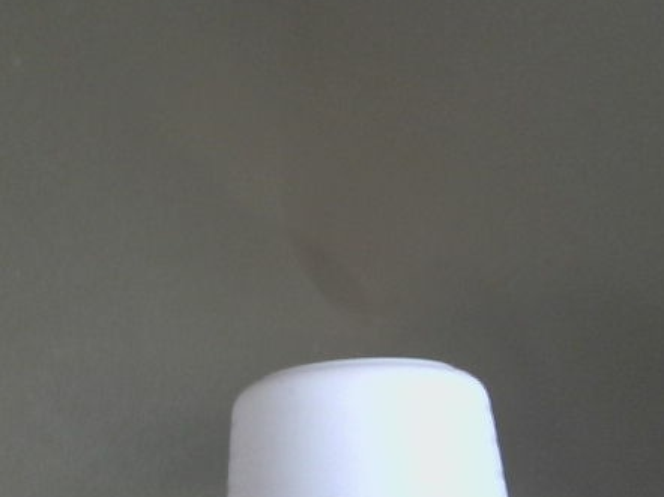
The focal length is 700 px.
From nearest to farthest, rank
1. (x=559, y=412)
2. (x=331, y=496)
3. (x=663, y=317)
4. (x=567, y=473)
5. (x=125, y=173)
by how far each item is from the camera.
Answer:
1. (x=331, y=496)
2. (x=125, y=173)
3. (x=663, y=317)
4. (x=559, y=412)
5. (x=567, y=473)

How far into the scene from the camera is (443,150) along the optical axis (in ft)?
0.52

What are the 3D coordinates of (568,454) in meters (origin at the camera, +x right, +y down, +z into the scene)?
(0.080, 0.069, 0.235)

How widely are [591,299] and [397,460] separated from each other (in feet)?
0.34

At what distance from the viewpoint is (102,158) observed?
156 mm

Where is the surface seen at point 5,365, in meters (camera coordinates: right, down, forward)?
(-0.094, 0.034, 0.199)

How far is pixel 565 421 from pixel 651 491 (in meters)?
0.06

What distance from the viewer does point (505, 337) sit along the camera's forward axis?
19.8 centimetres

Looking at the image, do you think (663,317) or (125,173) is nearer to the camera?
(125,173)

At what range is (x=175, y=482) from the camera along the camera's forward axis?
238 millimetres

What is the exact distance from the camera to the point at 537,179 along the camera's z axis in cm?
16.4

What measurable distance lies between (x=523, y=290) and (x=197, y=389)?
0.323 feet

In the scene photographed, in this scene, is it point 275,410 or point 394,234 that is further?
point 394,234

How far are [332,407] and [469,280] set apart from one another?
8.2 cm

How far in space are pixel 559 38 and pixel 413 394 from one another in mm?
78

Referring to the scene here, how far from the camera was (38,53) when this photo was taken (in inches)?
5.50

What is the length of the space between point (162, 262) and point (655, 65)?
121 millimetres

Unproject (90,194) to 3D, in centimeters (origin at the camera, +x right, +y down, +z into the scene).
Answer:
(-5.6, -1.3, 16.2)

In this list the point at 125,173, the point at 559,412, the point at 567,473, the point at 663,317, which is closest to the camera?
the point at 125,173

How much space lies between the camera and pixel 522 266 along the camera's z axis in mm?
181

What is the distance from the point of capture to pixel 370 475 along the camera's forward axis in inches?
4.17

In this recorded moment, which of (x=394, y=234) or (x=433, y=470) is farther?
(x=394, y=234)

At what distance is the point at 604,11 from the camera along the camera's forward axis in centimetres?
13.8
